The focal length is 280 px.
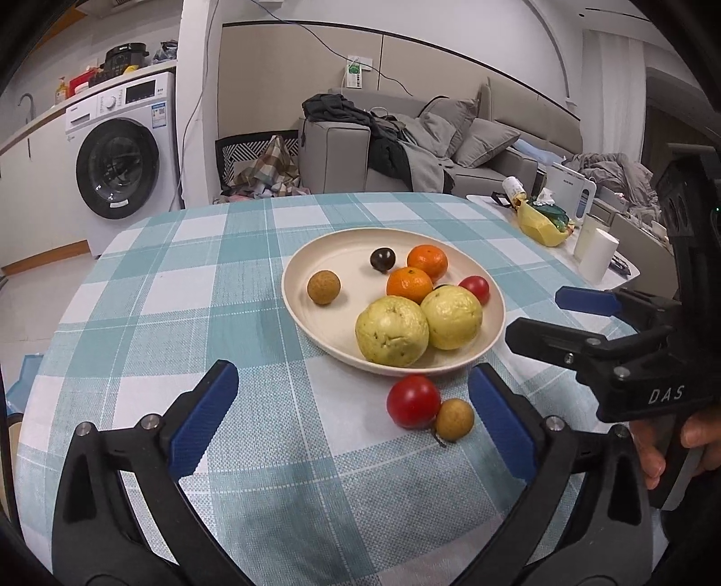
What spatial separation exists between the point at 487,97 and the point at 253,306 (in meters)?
2.928

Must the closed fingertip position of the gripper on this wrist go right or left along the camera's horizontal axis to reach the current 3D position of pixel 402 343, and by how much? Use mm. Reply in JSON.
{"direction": "right", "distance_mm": 35}

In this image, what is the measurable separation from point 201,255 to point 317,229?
7.01 inches

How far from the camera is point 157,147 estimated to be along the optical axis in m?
1.044

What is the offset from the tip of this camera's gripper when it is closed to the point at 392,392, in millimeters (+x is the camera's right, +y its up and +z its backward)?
(27, -40, -48)

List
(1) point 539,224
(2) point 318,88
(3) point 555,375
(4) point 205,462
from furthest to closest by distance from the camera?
(2) point 318,88 → (1) point 539,224 → (3) point 555,375 → (4) point 205,462

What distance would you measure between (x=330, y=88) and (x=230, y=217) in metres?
2.086

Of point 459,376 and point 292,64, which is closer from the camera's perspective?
point 459,376

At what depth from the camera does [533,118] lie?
7.220ft

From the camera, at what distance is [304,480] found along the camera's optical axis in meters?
0.142

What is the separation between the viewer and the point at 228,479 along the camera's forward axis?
0.134 meters

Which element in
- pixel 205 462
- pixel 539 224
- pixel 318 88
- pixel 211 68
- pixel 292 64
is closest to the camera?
pixel 205 462

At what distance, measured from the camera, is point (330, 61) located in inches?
68.34

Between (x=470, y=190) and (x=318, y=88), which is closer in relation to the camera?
(x=470, y=190)

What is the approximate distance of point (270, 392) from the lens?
0.195 metres

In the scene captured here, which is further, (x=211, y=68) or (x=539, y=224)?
(x=211, y=68)

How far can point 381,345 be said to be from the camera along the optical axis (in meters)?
0.189

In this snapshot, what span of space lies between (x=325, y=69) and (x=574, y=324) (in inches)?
95.01

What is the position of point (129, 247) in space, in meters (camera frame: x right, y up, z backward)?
(-0.379, 0.062, -0.355)

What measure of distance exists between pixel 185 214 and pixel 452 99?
6.935 ft

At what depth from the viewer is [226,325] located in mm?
246

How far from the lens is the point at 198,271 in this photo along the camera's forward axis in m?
0.313

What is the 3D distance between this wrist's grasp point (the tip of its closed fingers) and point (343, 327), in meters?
0.122

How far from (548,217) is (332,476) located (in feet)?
3.124

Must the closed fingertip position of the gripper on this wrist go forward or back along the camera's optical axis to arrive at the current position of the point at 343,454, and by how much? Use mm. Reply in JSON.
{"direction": "forward", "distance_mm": 30}

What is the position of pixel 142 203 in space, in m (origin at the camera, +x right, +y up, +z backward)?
(-1.160, 0.444, -1.155)

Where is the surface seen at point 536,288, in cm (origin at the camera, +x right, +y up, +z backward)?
(26.2, -0.7, -33.4)
